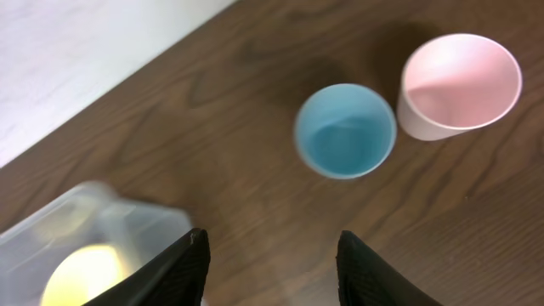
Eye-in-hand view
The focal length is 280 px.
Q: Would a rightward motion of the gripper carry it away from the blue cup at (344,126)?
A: No.
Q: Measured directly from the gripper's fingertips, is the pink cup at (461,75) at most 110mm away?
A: No.
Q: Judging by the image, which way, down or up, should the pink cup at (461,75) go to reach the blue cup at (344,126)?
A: Down.
